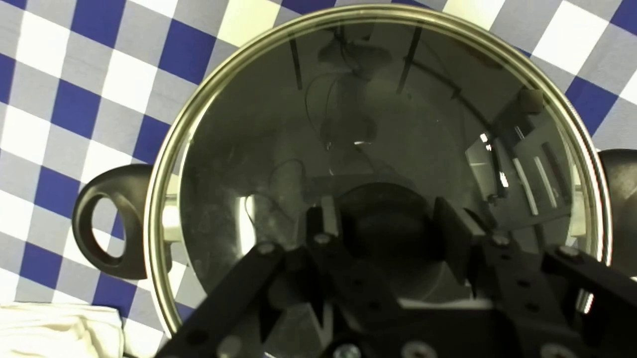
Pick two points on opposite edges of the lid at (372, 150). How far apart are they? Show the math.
Physical size ≈ 23.8 cm
Endpoints: (151, 187), (577, 117)
Size in pixels = √((577 − 151)² + (187 − 117)²) = 432 px
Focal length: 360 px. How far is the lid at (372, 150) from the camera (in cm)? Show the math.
Depth = focal length × physical size ÷ size in pixels = 360 × 23.8 ÷ 432 = 19.8 cm
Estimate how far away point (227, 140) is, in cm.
20.9
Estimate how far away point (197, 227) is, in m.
0.209
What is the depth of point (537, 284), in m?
0.096
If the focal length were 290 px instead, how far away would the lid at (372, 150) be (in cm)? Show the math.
Depth = focal length × physical size ÷ size in pixels = 290 × 23.8 ÷ 432 = 16.0 cm
